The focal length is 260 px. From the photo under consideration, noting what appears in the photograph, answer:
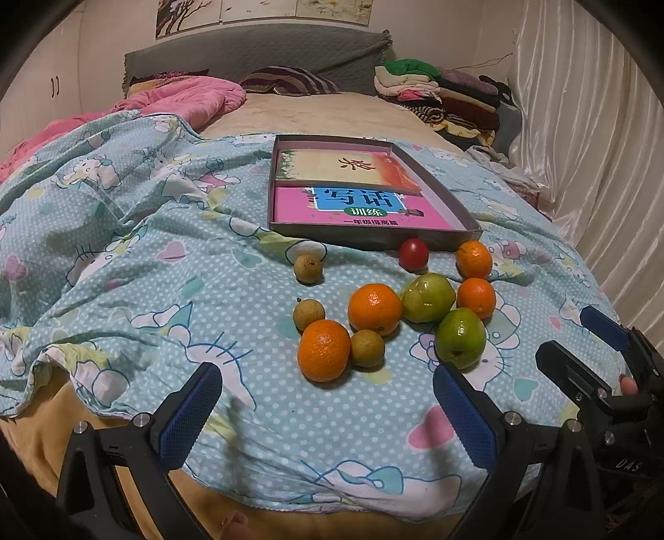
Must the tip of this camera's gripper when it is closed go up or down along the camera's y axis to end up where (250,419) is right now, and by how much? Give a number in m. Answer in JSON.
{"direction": "down", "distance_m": 0.039}

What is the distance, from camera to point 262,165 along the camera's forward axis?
349 mm

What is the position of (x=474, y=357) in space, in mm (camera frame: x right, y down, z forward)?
(107, 49, 163)

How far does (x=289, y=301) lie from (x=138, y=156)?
0.366 metres

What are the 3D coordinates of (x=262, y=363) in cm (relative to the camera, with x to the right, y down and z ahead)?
(-4.1, 4.5, 15.0)

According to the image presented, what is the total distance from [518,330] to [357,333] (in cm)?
17.1

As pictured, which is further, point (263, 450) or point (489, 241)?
point (489, 241)

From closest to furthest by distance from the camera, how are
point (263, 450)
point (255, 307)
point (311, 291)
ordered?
point (263, 450) → point (255, 307) → point (311, 291)

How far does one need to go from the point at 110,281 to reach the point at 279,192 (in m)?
0.220

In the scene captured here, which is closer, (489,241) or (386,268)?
(386,268)

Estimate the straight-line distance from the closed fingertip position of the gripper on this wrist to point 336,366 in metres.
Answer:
0.016

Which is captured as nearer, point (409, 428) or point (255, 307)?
point (409, 428)

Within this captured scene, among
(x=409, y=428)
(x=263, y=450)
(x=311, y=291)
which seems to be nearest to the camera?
(x=263, y=450)

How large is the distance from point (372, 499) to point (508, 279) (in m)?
0.250

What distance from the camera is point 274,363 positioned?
0.498 ft

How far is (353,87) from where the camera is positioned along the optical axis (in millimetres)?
1510

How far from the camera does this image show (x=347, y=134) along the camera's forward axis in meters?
0.545

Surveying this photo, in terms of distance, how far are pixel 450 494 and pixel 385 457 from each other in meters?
0.054

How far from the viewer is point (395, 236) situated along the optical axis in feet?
0.734

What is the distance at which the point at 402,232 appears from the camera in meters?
0.222

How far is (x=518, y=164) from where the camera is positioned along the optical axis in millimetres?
1208

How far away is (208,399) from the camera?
92mm

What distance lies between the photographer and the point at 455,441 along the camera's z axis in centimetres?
13.0

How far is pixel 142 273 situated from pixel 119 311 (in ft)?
0.152

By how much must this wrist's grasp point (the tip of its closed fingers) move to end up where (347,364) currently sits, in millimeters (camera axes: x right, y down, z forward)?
(12, 14, 33)

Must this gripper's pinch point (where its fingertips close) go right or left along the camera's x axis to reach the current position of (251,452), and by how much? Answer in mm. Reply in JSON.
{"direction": "left", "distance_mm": 42}

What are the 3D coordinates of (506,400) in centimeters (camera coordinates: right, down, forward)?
(13.5, 8.4, 14.7)
